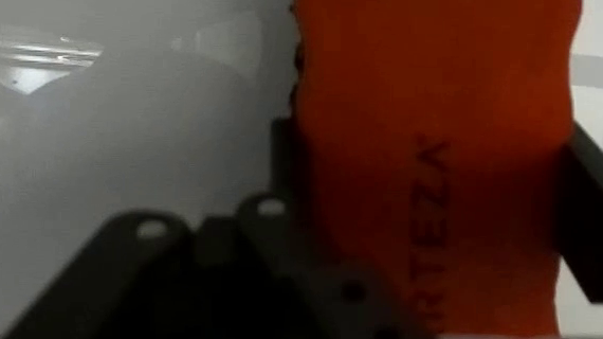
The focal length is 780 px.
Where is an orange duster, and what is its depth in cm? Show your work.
Pixel: (438, 61)
Edges: (304, 148), (558, 154)
Size in pixels = sqrt((558 - 304)^2 + (154 - 148)^2) = 254 px
Actual size ≈ 4.9 cm
Distance from the camera = focal length * actual size / size in pixels = 780 * 4.9 / 254 = 15.0 cm
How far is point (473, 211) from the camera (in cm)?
15.0
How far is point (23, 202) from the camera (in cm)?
16.1
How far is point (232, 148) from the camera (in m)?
0.175
